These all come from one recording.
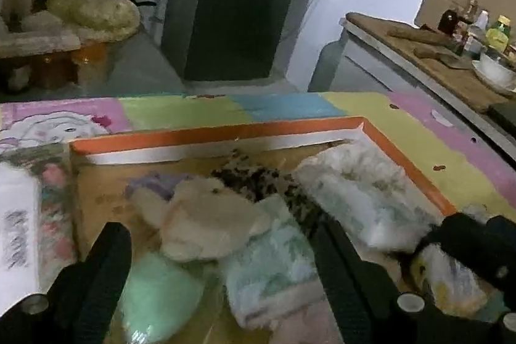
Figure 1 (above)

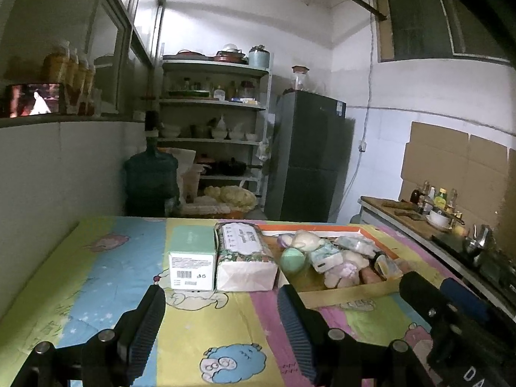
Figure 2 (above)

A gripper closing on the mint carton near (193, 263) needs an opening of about 6.4 centimetres.
